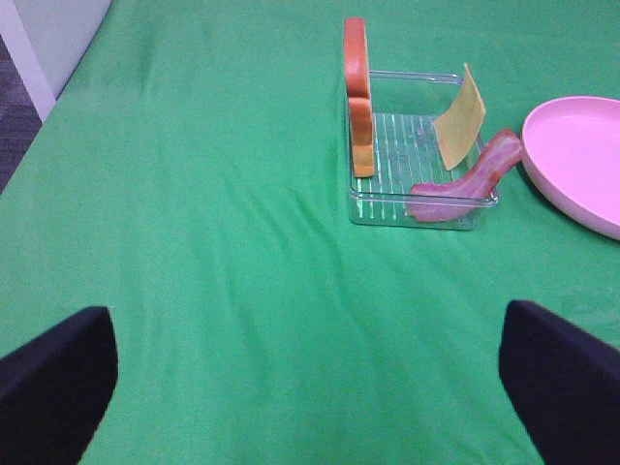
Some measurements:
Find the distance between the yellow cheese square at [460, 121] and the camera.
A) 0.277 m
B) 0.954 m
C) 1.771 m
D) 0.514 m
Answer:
D
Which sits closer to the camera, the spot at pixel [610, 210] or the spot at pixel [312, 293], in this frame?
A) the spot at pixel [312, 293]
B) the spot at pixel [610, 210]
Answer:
A
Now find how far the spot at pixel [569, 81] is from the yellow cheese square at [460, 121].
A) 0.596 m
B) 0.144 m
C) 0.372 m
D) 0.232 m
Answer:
D
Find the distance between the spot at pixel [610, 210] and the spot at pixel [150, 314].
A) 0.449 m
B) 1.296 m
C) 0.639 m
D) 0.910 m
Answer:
A
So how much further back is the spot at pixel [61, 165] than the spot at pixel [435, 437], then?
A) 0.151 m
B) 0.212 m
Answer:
A
